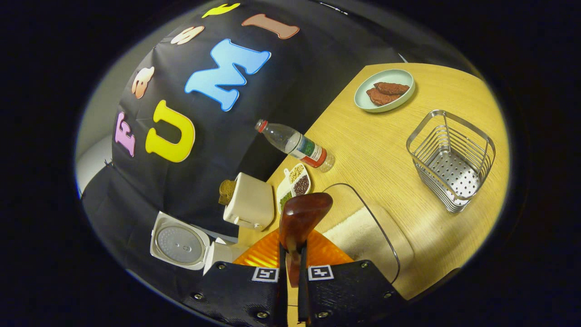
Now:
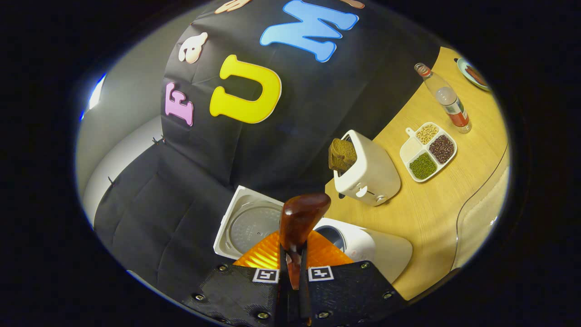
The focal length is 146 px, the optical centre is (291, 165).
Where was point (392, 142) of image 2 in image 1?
[278, 181]
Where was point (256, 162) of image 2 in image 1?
[180, 193]
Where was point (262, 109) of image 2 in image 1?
[181, 152]
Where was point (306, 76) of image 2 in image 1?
[211, 125]
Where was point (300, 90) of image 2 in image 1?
[206, 137]
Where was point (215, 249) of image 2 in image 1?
[151, 254]
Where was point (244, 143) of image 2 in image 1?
[170, 177]
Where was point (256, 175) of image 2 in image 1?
[181, 204]
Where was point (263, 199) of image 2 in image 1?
[175, 221]
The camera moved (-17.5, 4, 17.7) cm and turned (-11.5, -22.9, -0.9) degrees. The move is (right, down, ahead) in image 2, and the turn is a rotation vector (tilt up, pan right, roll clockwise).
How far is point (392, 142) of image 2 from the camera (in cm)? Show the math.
In image 1: (278, 181)
Lens distortion: too large to triangulate
Estimated depth ≈ 44.3 cm
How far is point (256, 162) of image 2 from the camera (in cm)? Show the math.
In image 1: (180, 193)
Lens distortion: too large to triangulate
Estimated depth ≈ 76.2 cm
